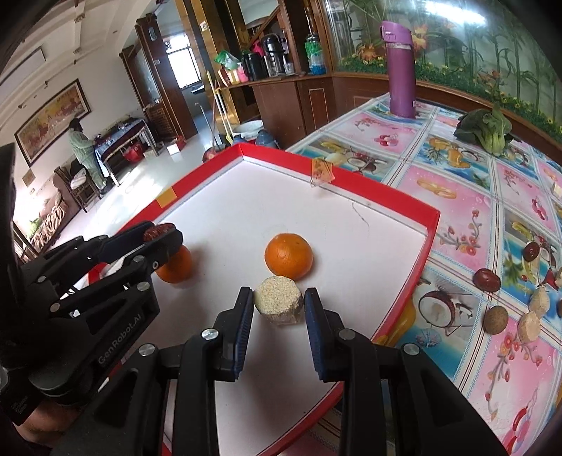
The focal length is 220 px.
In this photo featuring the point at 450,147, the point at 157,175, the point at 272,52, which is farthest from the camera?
the point at 157,175

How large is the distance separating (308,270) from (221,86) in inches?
79.74

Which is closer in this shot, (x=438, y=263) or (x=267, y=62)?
(x=438, y=263)

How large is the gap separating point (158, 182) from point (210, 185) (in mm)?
2408

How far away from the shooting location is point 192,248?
198 mm

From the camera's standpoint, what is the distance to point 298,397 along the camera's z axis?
3.98 inches

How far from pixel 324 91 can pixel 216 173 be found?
1.300 m

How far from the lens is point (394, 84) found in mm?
325

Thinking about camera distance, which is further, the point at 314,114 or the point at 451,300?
the point at 314,114

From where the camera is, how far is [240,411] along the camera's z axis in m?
0.099

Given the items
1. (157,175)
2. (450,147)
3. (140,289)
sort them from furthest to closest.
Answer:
(157,175) → (450,147) → (140,289)

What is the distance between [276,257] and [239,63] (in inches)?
71.09

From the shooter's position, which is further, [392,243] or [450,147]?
[450,147]

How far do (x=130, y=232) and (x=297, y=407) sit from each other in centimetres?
17.0

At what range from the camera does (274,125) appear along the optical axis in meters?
1.536

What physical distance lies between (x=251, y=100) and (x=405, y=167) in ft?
6.665

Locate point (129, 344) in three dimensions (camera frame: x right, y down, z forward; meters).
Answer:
(-0.066, 0.048, 0.070)

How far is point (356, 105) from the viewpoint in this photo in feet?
3.726

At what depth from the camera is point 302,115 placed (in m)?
1.308

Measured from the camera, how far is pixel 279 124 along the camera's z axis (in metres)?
1.492

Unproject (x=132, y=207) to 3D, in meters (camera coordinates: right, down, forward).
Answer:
(-1.613, -0.332, 1.988)

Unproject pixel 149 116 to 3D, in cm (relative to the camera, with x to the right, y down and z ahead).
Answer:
(-252.9, -236.7, 319.1)

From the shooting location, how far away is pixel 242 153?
0.289m
